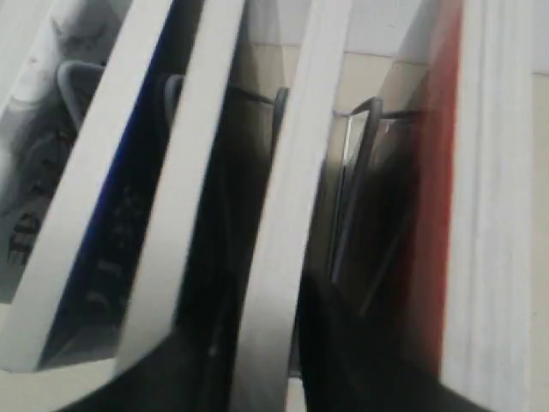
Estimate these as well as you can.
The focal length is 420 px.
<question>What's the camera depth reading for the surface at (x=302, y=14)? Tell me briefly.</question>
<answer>32.3 centimeters from the camera.</answer>
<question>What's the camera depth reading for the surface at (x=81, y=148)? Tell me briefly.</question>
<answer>8.9 centimeters from the camera.</answer>
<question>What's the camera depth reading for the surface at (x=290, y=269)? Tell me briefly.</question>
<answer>8.0 centimeters from the camera.</answer>
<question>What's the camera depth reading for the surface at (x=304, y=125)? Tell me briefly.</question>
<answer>8.7 centimeters from the camera.</answer>
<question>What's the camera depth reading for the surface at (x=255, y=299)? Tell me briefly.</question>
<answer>7.8 centimeters from the camera.</answer>
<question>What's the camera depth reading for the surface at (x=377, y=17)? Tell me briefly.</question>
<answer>30.8 centimeters from the camera.</answer>
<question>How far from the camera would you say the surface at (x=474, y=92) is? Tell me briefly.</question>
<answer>Estimated at 8.7 centimeters.</answer>
